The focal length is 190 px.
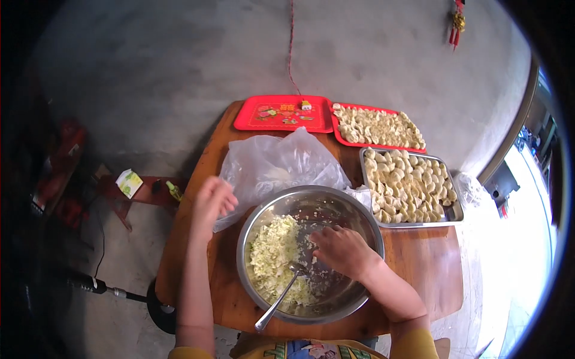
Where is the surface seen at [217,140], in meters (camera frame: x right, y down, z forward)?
(-0.233, -0.155, 0.636)

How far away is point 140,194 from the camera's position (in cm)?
77.8

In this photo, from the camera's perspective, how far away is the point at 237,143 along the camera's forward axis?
0.52 meters

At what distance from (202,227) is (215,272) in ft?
0.52

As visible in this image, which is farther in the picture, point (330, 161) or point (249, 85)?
point (249, 85)

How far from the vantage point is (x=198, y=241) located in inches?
11.23

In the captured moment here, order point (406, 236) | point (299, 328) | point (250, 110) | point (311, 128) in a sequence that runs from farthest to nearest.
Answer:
point (250, 110), point (311, 128), point (406, 236), point (299, 328)

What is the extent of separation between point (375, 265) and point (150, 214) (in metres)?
1.75

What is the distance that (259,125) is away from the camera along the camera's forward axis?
0.66 meters

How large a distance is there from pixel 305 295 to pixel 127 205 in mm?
1719

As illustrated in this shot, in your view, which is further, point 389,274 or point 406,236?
point 406,236

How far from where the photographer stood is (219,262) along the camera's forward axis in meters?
0.39

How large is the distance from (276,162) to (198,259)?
333mm

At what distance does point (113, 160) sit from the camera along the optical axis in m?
1.59

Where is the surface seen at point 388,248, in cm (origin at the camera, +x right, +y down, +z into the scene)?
(26.0, 15.7, 37.1)

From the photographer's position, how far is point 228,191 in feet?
1.12

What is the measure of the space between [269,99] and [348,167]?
1.557 ft

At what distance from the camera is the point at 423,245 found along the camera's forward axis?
1.168ft

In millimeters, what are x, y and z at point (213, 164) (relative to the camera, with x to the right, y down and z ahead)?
(-221, -61, 568)

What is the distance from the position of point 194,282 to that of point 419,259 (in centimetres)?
51.2

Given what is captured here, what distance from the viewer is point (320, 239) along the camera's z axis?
310 millimetres

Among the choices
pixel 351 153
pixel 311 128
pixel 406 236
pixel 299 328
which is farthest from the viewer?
pixel 311 128

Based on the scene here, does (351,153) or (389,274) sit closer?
(389,274)
